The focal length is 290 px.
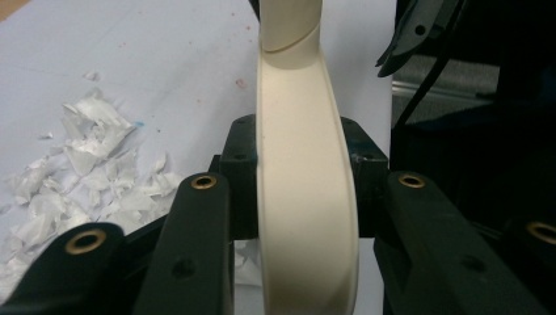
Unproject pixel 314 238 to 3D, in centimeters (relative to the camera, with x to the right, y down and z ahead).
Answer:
(0.9, 2.1, 7.4)

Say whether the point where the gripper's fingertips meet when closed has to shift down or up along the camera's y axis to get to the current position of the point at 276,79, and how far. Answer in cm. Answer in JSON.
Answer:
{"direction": "up", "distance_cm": 2.4}

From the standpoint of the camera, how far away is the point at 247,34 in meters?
0.347

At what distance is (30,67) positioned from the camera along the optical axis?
0.318 metres

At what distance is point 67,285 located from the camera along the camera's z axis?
0.050 meters

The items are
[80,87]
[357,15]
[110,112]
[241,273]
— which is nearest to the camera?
[241,273]

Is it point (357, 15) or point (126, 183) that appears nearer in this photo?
point (126, 183)

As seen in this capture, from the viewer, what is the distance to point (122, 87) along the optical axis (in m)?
0.297

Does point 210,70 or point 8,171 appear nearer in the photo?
point 8,171

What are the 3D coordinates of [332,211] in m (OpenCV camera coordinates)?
(0.014, 0.014, 0.076)

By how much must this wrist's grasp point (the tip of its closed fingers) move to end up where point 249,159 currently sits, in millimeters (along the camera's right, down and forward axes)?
(-13, 5, -25)

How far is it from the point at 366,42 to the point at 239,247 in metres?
0.276

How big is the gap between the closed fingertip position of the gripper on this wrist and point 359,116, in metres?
0.180

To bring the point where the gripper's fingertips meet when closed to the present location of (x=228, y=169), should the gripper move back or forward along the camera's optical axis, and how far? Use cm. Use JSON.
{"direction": "back", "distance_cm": 2.5}

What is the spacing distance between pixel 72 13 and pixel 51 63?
108 millimetres

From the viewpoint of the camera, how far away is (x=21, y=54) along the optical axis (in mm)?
331

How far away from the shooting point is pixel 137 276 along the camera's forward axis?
65 mm

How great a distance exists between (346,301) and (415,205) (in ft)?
0.101

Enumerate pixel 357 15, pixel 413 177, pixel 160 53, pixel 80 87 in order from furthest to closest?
1. pixel 357 15
2. pixel 160 53
3. pixel 80 87
4. pixel 413 177

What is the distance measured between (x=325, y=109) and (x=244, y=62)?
9.67 inches

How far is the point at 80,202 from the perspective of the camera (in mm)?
219

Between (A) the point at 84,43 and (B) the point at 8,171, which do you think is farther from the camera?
(A) the point at 84,43

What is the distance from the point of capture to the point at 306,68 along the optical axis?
0.108 meters

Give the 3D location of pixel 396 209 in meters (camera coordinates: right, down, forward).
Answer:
(0.030, 0.013, 0.071)

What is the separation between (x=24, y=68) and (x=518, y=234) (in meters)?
0.438

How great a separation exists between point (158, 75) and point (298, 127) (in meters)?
0.267

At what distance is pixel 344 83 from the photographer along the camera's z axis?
0.971ft
